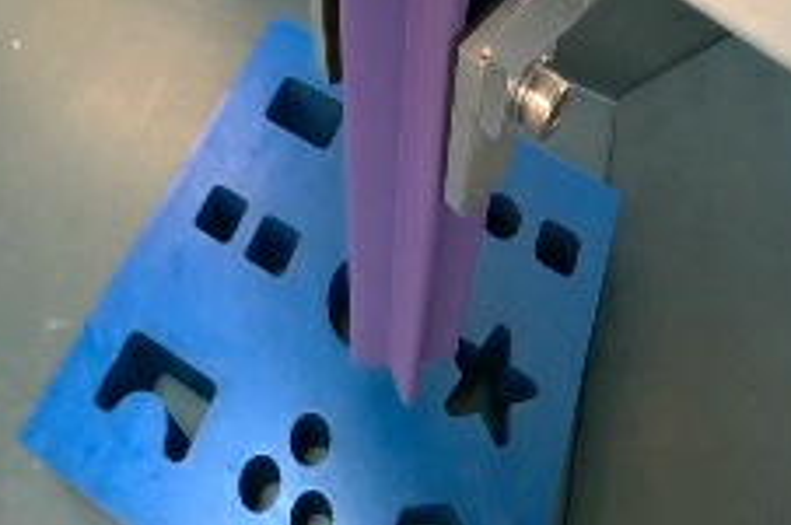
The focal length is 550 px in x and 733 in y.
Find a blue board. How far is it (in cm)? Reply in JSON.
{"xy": [250, 421], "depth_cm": 25.3}
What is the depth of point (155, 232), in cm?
28.9
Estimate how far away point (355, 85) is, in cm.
14.3
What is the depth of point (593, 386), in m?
0.308
